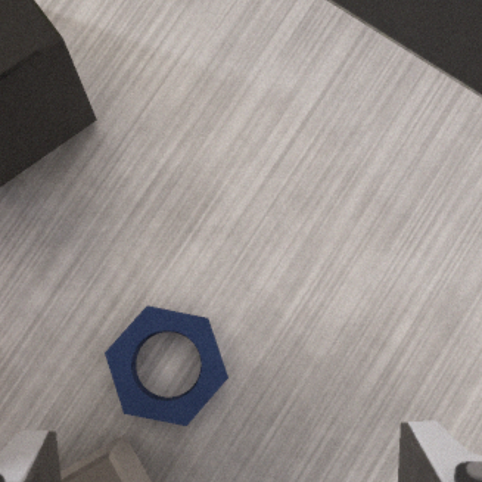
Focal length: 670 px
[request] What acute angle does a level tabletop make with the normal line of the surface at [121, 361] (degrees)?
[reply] 90
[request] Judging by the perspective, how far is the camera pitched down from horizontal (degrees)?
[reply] 80
